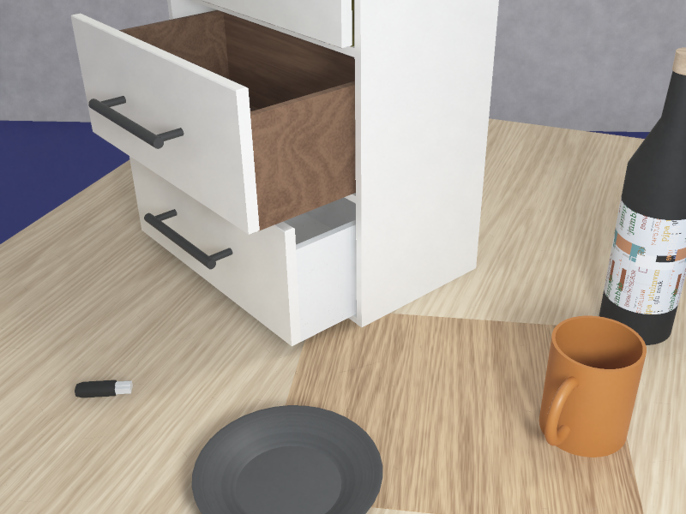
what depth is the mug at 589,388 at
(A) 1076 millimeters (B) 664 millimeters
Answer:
(B) 664 millimeters
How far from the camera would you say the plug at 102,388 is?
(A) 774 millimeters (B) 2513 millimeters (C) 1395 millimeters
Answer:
(A) 774 millimeters
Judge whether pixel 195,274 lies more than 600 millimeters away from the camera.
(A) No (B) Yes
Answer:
(B) Yes
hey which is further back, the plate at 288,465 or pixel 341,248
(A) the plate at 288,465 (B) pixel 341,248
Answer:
(B) pixel 341,248
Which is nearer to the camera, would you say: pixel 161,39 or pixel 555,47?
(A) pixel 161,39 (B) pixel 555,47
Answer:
(A) pixel 161,39
